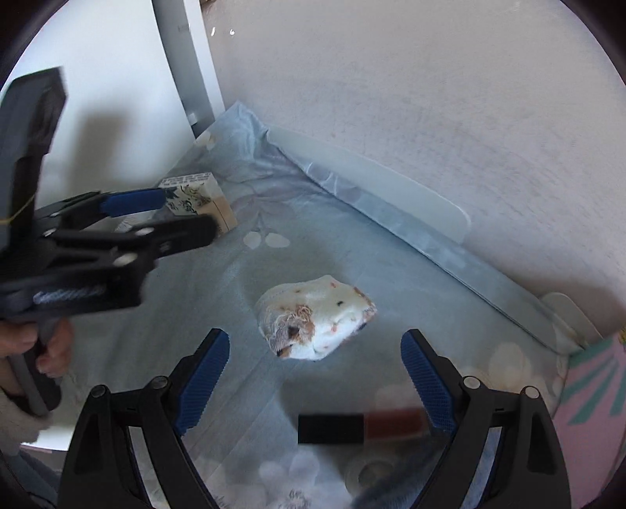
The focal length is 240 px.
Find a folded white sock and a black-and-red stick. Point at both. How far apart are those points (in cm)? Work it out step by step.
Folded white sock: at (317, 323), depth ≈ 13.5 cm
Black-and-red stick: at (360, 429), depth ≈ 12.3 cm
Difference in the image plane ≈ 7.4 cm
Depth difference = 13.5 - 12.3 = 1.2 cm
Straight-line distance = √(difference in the image plane² + depth difference²) = √(7.4² + 1.2²) = 7.5 cm
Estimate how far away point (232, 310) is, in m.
0.168
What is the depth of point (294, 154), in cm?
25.3
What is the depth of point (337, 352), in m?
0.151
